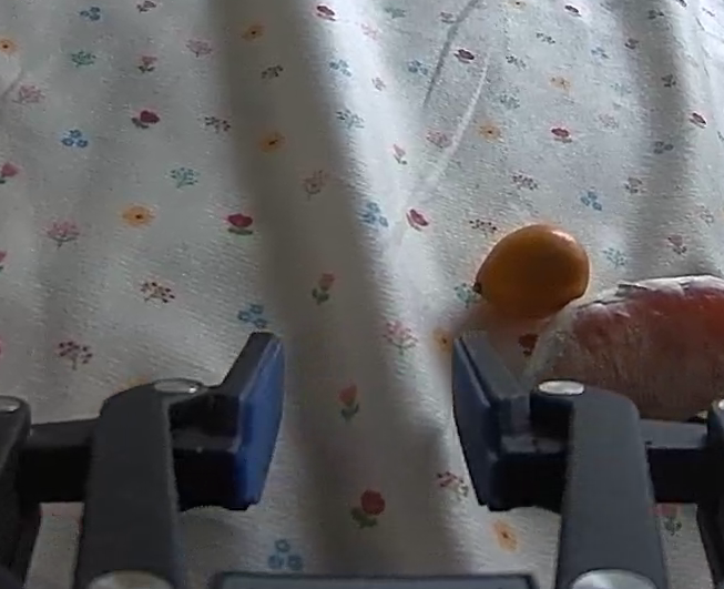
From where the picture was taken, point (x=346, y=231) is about 20.5 centimeters away.
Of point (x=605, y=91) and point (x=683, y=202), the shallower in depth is point (x=683, y=202).
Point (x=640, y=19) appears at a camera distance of 32.2 centimeters.
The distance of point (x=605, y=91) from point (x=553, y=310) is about 12.3 centimeters.
